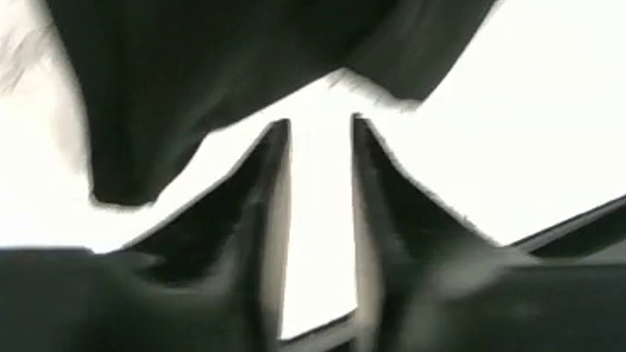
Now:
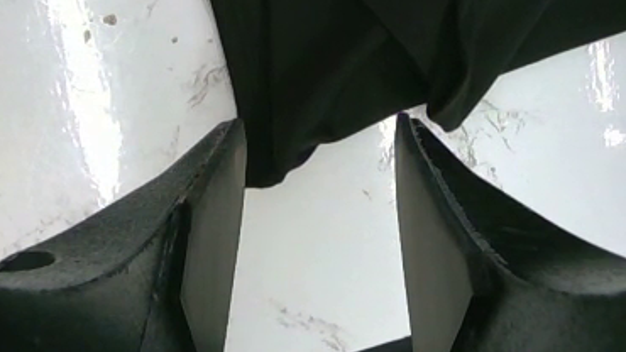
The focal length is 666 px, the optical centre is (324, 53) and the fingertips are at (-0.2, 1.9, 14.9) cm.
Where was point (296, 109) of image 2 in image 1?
[171, 93]
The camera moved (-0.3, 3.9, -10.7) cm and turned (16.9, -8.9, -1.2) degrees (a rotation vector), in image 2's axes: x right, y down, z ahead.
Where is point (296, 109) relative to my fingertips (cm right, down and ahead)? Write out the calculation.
Same point in image 1: (171, 93)
Lens distortion: small
With the camera's turn undone = (171, 93) rotated by (-16.9, 8.9, 1.2) degrees = (269, 294)
Parallax in y = 294 - 109 = 185 px
Pixels from centre = 294 - 53 = 241 px
Depth = (focal length * move down - pixels from centre * move ahead) / parallax = (666 * 3.9 - 241 * (-10.7)) / 185 = (2597.4 - (-2578.7)) / 185 = 5176.1 / 185 = 28.0 cm
Right of the camera = (x - centre x) * depth / focal length = (296 - 324) * 28.0 / 666 = -1.2 cm
Down from the camera = (y - centre y) * depth / focal length = (109 - 53) * 28.0 / 666 = 2.4 cm
From the fingertips = (right, down, depth) - fingertips = (-1.2, 2.4, 28.0) - (-0.2, 1.9, 14.9) = (-1.0, 0.5, 13.1) cm
Between the fingers? no
